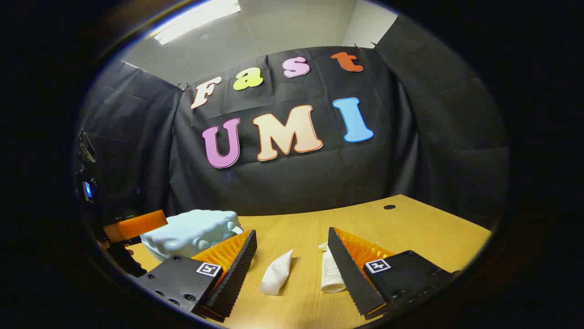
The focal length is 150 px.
Compared to the spot at pixel (280, 259), how much farther from the lens is the spot at pixel (231, 70) (mm)?

648

Would you say the spot at pixel (367, 201) sits under 1000 millimetres away from the camera? Answer yes or no.

Yes.

Depth estimate for the white tube at (276, 273), please. I need it in mm.

235

Which one's nearer, the spot at pixel (229, 89) or the spot at pixel (412, 179)?

spot at pixel (412, 179)

How far does the camera sit from the spot at pixel (313, 209) (mm)?

765

